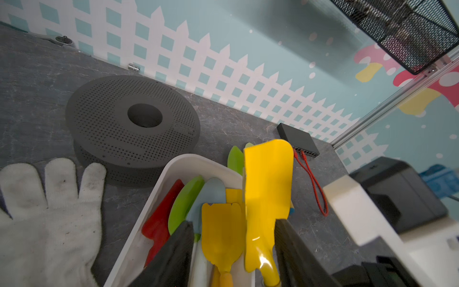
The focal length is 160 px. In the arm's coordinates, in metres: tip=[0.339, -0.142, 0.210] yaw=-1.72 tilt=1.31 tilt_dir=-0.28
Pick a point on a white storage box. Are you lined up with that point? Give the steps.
White storage box: at (179, 161)
Where the gripper would land if it went straight down: (167, 279)
Gap right in the picture ≈ -0.030 m (measured in the arm's xy plane; from this camera angle, the point appears right of the landing spot)
Gap up in the picture ≈ 0.129 m
Picture right, in the arm's axes = (cos(yaw), sin(yaw)) = (cos(-1.72), sin(-1.72)) = (-0.149, -0.989)
Picture up, in the arm's axes = (-sin(yaw), cos(yaw)) = (0.989, -0.149)
Move = gap right × picture right + gap up × picture up = -0.030 × (-0.149, -0.989) + 0.129 × (0.989, -0.149) = (0.132, 0.010) m
Target = tip + move = (0.339, -0.142) + (0.132, 0.010) = (0.471, -0.132) m
Length of the move = √(0.132² + 0.010²) = 0.132 m
Lined up (within 0.02 m)? 0.132 ≥ 0.02, so no
